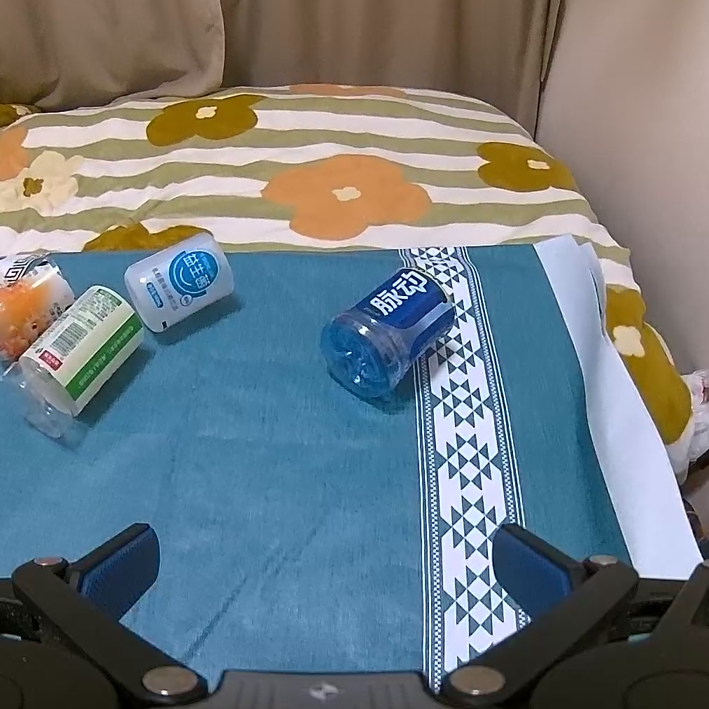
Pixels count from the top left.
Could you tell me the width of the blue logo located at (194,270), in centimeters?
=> I'd estimate 3.7 cm.
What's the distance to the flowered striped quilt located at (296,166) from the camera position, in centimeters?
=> The flowered striped quilt located at (296,166) sits about 91.0 cm away.
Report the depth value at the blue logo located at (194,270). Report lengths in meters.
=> 0.385 m or so.
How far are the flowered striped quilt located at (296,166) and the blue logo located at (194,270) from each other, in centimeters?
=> It's about 63.5 cm.
